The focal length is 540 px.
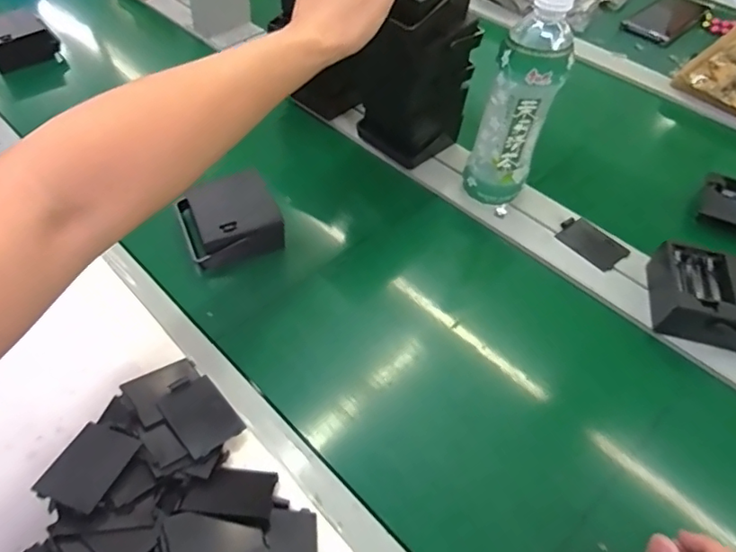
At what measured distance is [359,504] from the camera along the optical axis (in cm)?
39.9

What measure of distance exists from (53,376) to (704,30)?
1.035 m

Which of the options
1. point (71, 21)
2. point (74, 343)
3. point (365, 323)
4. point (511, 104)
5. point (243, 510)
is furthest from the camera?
point (71, 21)

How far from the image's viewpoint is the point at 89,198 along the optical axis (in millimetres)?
289

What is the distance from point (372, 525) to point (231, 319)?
0.217 metres

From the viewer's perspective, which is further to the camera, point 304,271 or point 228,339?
point 304,271

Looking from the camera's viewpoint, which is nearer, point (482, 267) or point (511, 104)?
point (511, 104)

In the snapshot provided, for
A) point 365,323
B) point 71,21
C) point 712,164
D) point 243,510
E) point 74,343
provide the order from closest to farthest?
point 243,510, point 74,343, point 365,323, point 712,164, point 71,21

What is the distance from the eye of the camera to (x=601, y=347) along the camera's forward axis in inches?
25.21

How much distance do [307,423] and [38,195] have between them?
31.2cm

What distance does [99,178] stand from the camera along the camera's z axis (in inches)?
11.42

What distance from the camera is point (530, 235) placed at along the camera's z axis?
0.585m

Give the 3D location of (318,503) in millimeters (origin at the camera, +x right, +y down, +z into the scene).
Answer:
(-37, 166, 391)

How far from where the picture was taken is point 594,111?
2.336ft

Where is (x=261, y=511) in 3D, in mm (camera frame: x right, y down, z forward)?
(-74, 162, 367)

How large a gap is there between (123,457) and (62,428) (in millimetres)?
83

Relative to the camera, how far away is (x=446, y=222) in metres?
0.697

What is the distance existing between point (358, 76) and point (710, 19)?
62.4 cm

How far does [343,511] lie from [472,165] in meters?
0.368

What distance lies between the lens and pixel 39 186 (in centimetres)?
26.8

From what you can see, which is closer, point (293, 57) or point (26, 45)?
point (293, 57)

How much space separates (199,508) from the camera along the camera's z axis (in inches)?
14.19

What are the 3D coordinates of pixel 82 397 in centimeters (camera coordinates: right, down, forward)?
(-23.5, 10.0, 42.3)
